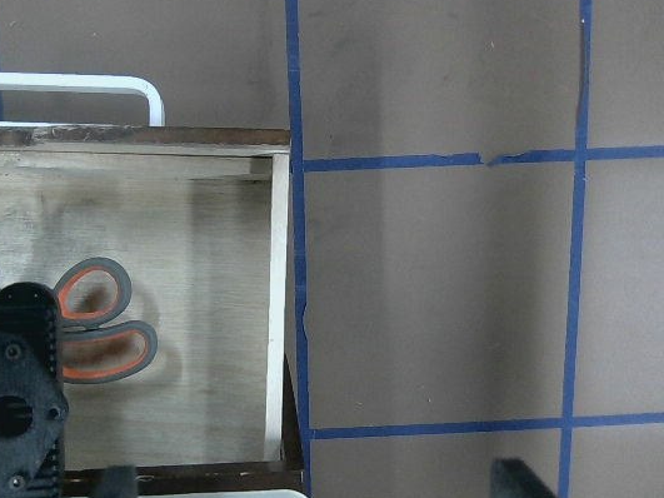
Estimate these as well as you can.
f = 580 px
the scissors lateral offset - Left: 13 cm.
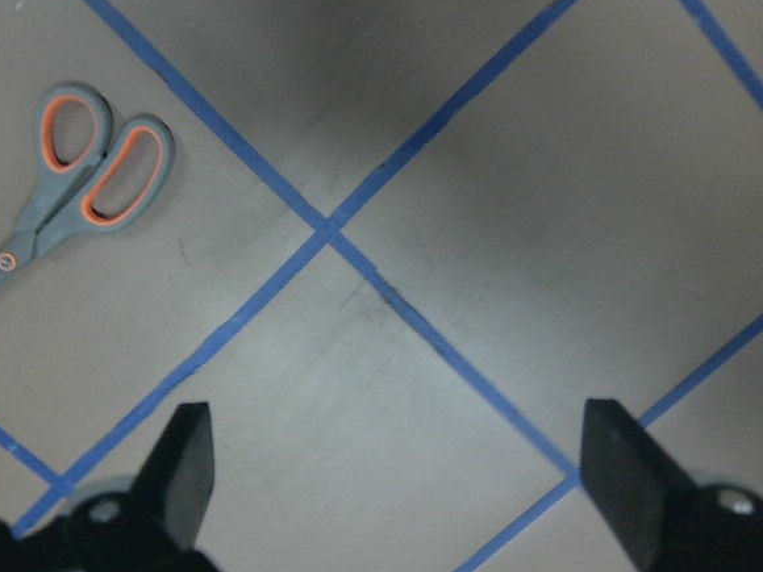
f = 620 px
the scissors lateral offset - Left: 19 cm.
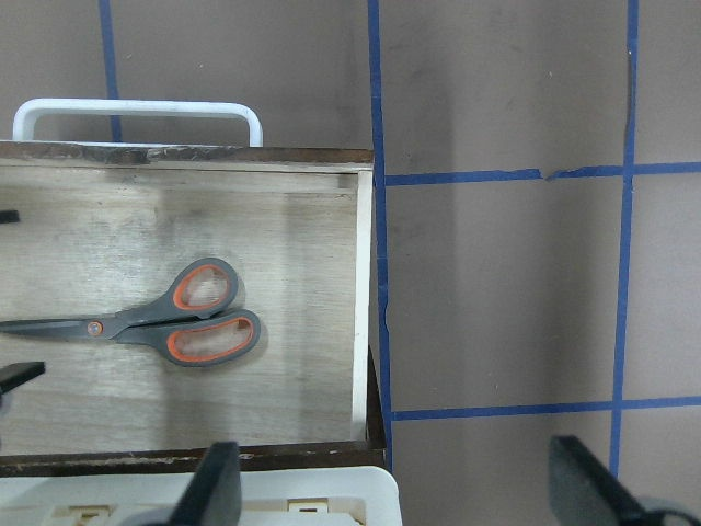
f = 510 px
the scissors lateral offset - Left: 13 cm.
